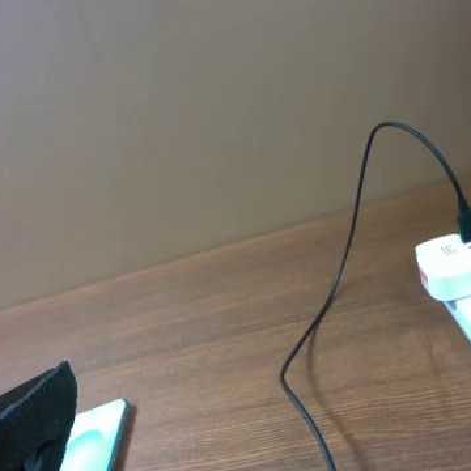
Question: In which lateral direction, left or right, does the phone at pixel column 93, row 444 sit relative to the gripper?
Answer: Left

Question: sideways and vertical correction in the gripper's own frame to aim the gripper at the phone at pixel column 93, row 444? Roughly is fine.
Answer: 16 centimetres to the left and 24 centimetres down

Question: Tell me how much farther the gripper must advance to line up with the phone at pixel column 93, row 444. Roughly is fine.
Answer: Approx. 18 centimetres

